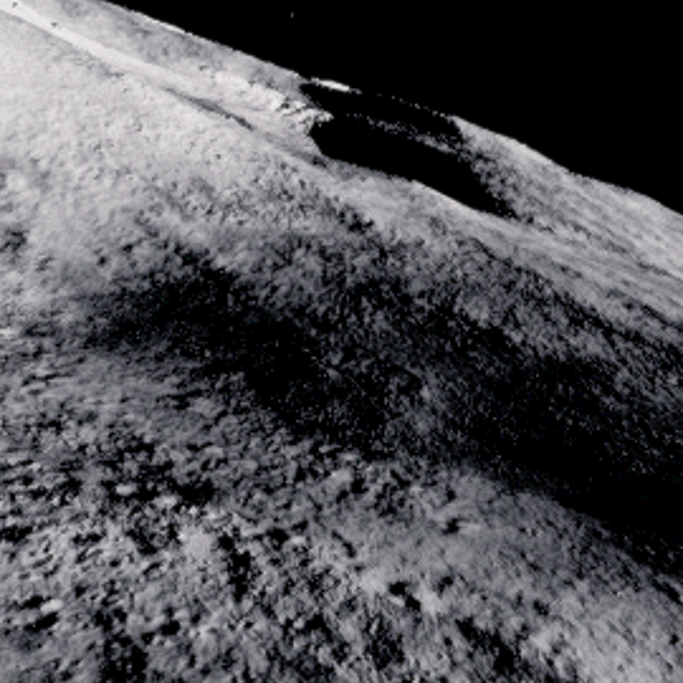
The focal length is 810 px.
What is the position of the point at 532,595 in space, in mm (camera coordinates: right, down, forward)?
(5917, 7667, 24091)

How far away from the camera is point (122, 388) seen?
43.7 metres

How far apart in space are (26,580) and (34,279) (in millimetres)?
45817

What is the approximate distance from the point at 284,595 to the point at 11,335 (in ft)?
113

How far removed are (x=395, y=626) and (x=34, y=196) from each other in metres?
61.2

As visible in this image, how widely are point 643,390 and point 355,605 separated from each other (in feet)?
146

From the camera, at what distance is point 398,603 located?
21745 millimetres

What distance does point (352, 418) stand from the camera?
4557cm

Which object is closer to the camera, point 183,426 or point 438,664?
point 438,664

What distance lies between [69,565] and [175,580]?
2315 millimetres

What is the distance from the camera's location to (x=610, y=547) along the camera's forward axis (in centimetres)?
3060

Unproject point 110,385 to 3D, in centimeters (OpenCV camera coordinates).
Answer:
(-1094, 213, 4380)

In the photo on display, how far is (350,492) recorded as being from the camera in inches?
1304

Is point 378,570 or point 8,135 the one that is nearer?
point 378,570

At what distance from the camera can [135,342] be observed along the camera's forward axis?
53693 mm

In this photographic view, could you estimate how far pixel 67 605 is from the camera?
17.9 metres

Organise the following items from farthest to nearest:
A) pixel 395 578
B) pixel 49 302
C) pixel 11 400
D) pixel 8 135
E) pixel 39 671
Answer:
pixel 8 135
pixel 49 302
pixel 11 400
pixel 395 578
pixel 39 671

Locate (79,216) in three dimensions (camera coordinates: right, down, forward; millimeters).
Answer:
(-20648, -10522, 72394)

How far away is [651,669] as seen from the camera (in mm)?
19878

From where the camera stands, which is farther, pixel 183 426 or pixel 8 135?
pixel 8 135

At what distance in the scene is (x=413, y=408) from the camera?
4876cm

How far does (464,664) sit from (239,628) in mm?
5028

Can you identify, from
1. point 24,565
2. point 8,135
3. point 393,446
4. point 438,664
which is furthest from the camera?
point 8,135
